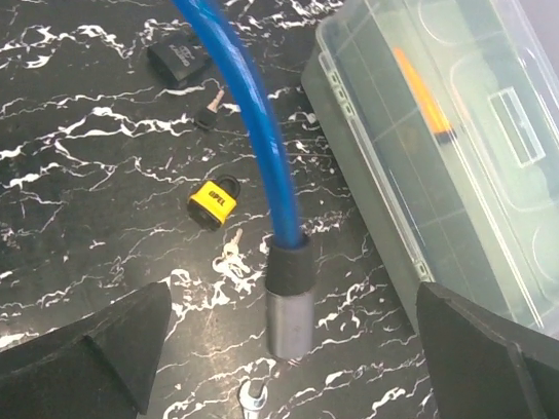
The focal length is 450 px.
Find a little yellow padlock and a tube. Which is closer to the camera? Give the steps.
Little yellow padlock: pixel (212, 206), depth ≈ 51.9 cm
Tube: pixel (196, 14), depth ≈ 15.3 cm
Compare the depths: 15.3 < 51.9
Closer: tube
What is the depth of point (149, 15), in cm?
57.0
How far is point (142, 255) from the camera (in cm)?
51.0
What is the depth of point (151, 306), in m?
0.131
